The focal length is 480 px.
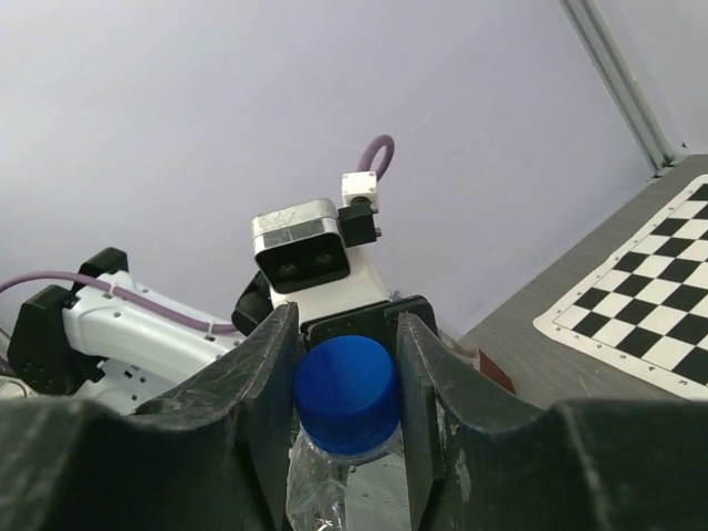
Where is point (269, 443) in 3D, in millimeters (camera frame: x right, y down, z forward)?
(-17, 37, 98)

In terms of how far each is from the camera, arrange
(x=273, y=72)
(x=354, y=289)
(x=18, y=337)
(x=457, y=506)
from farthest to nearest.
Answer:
1. (x=273, y=72)
2. (x=18, y=337)
3. (x=354, y=289)
4. (x=457, y=506)

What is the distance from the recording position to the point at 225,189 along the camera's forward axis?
28.84 inches

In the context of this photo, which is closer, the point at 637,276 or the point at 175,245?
the point at 637,276

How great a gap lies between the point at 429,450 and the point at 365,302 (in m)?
0.170

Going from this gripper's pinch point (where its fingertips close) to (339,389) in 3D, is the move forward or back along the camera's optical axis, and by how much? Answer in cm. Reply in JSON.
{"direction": "back", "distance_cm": 2.1}

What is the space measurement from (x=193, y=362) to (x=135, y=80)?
50.2 cm

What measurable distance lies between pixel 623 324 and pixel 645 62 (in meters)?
0.446

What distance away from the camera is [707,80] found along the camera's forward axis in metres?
0.657

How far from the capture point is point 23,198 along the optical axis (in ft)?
2.294

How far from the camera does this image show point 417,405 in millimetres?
97

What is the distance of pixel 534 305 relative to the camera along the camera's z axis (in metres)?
0.695

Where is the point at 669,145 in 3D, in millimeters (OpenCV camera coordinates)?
(534, -203, 797)

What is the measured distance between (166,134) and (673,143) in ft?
2.679

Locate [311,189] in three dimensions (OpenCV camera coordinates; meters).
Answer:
(-0.067, -0.119, 0.753)

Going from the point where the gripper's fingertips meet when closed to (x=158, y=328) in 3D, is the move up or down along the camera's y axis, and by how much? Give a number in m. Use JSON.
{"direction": "down", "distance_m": 0.032}

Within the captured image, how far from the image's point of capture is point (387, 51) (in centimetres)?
72.3

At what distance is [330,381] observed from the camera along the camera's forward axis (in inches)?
5.13

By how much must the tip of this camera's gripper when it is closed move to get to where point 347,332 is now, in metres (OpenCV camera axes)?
(-0.001, 0.016, 0.087)

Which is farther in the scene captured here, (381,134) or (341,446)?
(381,134)

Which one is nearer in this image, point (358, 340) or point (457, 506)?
point (457, 506)

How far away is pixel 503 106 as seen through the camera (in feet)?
2.519

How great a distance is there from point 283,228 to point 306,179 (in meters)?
0.539

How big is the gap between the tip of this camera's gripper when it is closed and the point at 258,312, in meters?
0.175

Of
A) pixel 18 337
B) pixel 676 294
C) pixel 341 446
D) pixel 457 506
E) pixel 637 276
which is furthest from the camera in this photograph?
pixel 637 276

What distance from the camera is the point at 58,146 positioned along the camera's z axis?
690 mm

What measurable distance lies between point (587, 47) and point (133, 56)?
69.9cm
